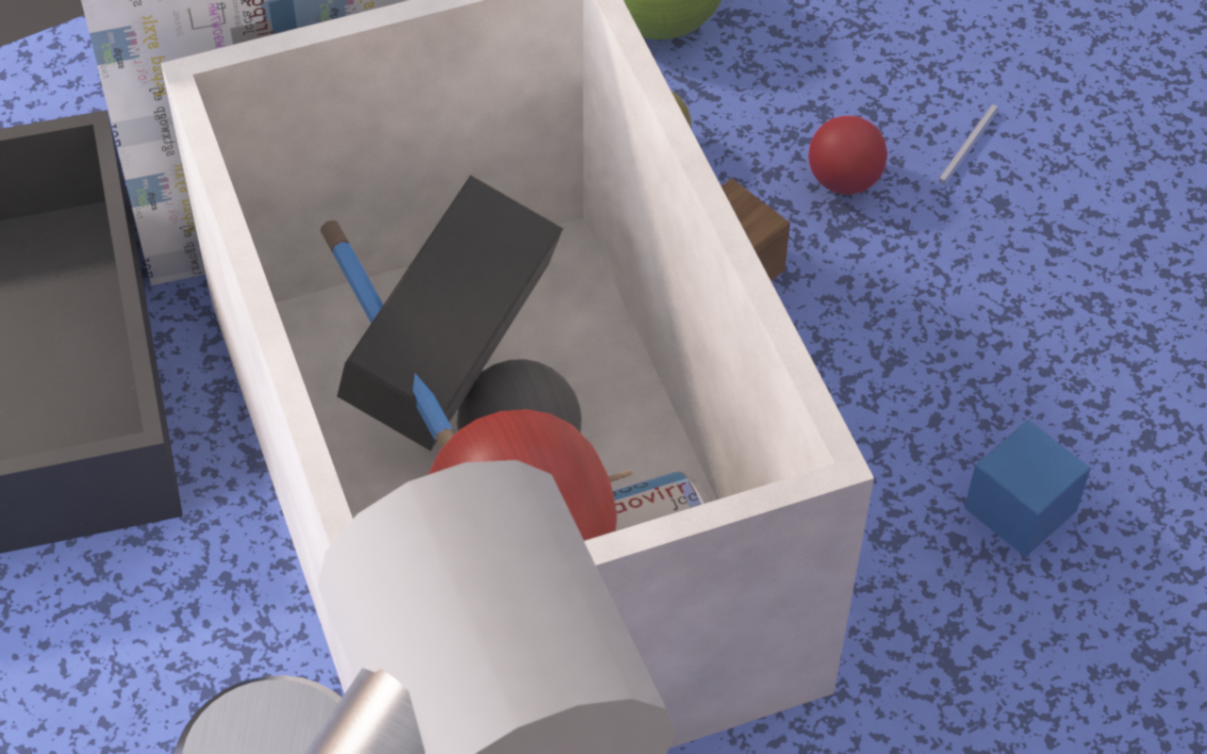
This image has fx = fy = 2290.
### If you stretched a string from the ball @ (848, 155) straight to the block @ (1026, 487), how long would it be (cm)? Round it.
21 centimetres

### Need the camera-distance difference: the ball @ (848, 155) minus the surface at (677, 674). Measure in cm. Round it.
21 centimetres

### Where along the depth axis is the surface at (154, 372), counting from the camera (cm)? Round it.
104 centimetres

### What's the depth of the block @ (1026, 487) in this frame (cm)? Round it.
102 centimetres

### Looking at this photo, what's the depth of the surface at (480, 250) (cm)? Round it.
102 centimetres

